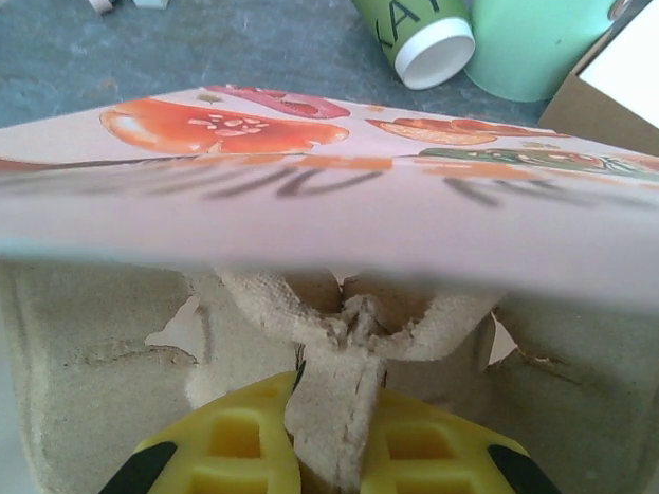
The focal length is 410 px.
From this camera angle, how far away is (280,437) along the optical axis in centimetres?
6.5

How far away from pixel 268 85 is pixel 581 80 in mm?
245

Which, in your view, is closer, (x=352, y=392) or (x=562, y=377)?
(x=352, y=392)

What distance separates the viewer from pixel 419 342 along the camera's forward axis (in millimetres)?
63

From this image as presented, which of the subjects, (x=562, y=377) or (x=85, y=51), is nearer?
(x=562, y=377)

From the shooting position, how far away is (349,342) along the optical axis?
0.063 m

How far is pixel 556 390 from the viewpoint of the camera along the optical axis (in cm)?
10.5

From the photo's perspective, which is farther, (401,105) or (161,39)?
(161,39)

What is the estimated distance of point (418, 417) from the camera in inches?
2.80

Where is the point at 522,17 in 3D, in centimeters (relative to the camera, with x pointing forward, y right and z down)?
(28.5, 13.5, -16.1)

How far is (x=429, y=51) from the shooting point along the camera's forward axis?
31.2 cm

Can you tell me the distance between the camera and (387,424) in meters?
0.069

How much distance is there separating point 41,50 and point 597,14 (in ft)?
1.555

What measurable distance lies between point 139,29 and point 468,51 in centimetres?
30.9

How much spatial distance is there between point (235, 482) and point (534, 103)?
375mm

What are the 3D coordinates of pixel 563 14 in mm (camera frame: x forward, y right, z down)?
(272, 157, -156)

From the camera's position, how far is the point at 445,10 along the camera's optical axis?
0.975 feet

